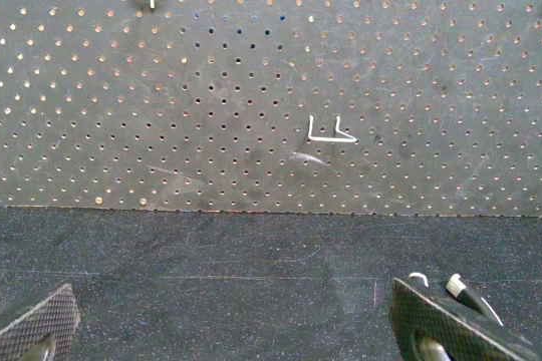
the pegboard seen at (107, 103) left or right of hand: Left
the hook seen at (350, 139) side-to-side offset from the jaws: Right by 5 inches
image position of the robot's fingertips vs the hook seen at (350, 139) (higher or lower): Lower
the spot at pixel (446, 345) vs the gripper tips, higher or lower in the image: Lower
